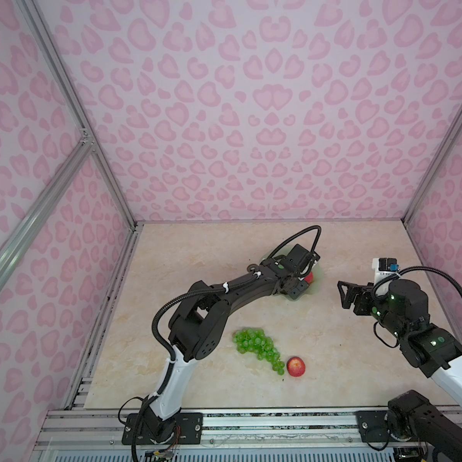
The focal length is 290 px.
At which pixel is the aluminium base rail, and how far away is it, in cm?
(58, 430), 76.7 cm
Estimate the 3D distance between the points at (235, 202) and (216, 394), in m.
0.712
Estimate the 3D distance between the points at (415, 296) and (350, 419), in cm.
43.6
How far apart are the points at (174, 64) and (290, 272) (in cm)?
67.3
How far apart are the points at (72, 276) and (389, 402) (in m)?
0.957
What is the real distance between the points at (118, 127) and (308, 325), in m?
0.899
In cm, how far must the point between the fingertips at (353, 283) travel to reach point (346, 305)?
9.6
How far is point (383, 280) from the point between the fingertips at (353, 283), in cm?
14.2
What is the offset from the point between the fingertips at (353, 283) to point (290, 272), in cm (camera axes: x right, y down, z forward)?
-17.6, -3.7, -6.5
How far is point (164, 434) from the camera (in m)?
0.658
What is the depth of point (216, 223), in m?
1.238
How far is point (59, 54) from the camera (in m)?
0.785
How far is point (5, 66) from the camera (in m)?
0.660
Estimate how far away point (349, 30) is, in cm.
76.5
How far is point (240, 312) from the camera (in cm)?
96.5
